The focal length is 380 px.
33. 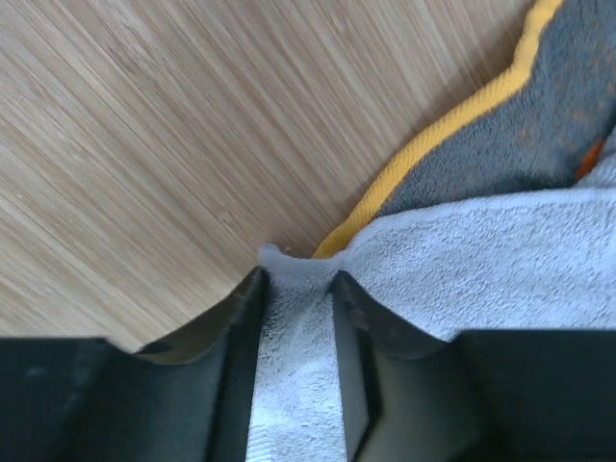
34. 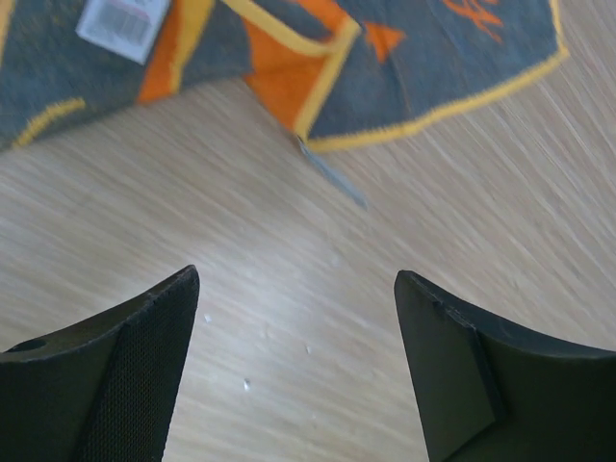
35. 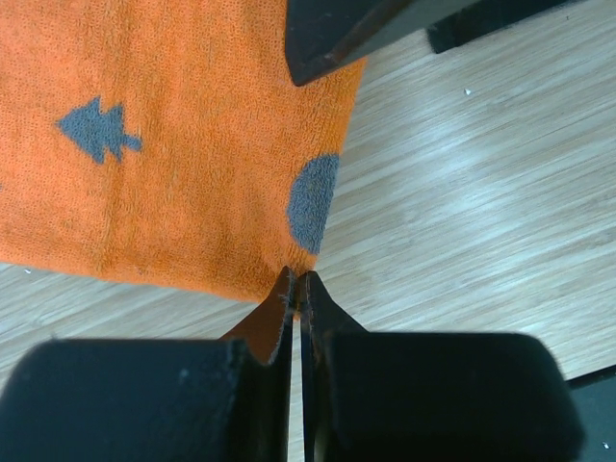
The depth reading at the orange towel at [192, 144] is 15 cm.
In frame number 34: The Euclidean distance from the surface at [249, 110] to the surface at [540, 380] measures 21 cm.
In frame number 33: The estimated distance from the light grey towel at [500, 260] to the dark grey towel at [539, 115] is 6 cm.
